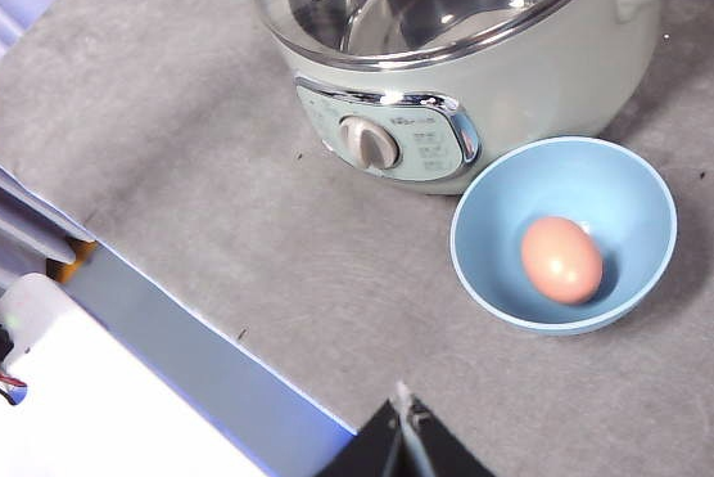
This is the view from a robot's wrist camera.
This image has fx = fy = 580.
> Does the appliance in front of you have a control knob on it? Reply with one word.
Yes
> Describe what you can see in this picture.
A brown egg sits in a light blue bowl beside a pale electric cooker with a dial, on a grey-brown surface, with the dark tip of a gripper at the bottom edge.
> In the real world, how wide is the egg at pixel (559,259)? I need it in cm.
5.4 centimetres
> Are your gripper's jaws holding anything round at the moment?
No, nothing round.
